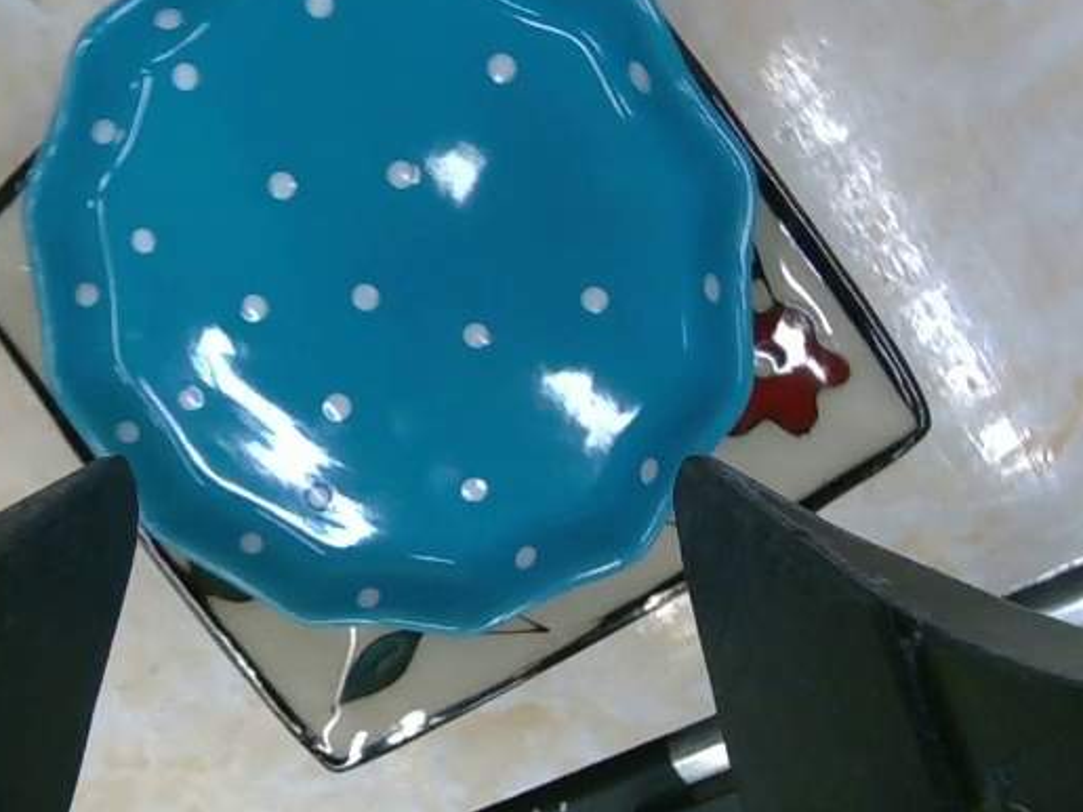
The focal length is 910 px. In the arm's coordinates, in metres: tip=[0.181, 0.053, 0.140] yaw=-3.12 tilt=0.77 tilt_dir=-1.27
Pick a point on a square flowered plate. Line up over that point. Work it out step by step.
Square flowered plate: at (821, 407)
Going straight down, the gripper lands at: (509, 376)
Gap right in the picture ~ 0.082 m
Gap up in the picture ~ -0.006 m
Picture right, in the arm's axes = (cos(yaw), sin(yaw)) = (cos(-3.12), sin(-3.12)) = (-1.000, -0.022)
Picture up, in the arm's axes = (-sin(yaw), cos(yaw)) = (0.022, -1.000)
Move = gap right * picture right + gap up * picture up = 0.082 * (-1.000, -0.022) + (-0.006) * (0.022, -1.000) = (-0.082, 0.004) m
New position = tip + move = (0.181, 0.053) + (-0.082, 0.004) = (0.099, 0.057) m
Length of the move = sqrt((-0.082)**2 + 0.004**2) = 0.082 m
Already lined up (within 0.02 m)? 0.082 >= 0.02, so no
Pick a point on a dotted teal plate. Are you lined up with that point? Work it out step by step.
Dotted teal plate: at (400, 259)
Going straight down, the gripper lands at: (509, 376)
Gap right in the picture ~ -0.030 m
Gap up in the picture ~ 0.032 m
Picture right, in the arm's axes = (cos(yaw), sin(yaw)) = (cos(-3.12), sin(-3.12)) = (-1.000, -0.022)
Picture up, in the arm's axes = (-sin(yaw), cos(yaw)) = (0.022, -1.000)
Move = gap right * picture right + gap up * picture up = -0.030 * (-1.000, -0.022) + 0.032 * (0.022, -1.000) = (0.031, -0.031) m
New position = tip + move = (0.181, 0.053) + (0.031, -0.031) = (0.212, 0.022) m
Length of the move = sqrt(0.031**2 + (-0.031)**2) = 0.044 m
Lined up (within 0.02 m)? 0.044 >= 0.02, so no
